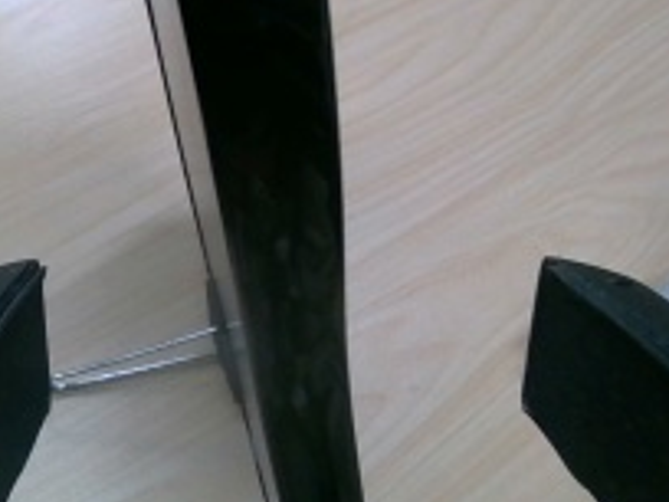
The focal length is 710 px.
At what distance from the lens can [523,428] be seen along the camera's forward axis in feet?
0.996

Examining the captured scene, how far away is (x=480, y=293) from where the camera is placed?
332 millimetres

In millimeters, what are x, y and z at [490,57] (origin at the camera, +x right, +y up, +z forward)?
(83, 106, 411)

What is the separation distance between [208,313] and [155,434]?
0.054 meters

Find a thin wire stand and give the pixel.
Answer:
[139, 355]

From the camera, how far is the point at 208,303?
0.291m

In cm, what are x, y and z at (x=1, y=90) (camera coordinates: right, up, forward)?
(-16.1, 7.8, 32.5)

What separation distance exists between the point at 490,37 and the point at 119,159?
0.223m

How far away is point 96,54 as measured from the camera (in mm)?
349

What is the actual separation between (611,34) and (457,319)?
224 mm

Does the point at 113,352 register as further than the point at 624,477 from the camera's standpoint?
Yes

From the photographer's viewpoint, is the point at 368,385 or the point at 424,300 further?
the point at 424,300

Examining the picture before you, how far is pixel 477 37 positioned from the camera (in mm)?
417

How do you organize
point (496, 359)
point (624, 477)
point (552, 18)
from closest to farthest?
point (624, 477)
point (496, 359)
point (552, 18)

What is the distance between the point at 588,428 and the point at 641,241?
301mm

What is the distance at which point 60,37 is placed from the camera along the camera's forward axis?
0.349 meters

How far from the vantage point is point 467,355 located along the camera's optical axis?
1.032 ft

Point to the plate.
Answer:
(263, 195)

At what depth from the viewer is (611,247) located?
1.191 feet
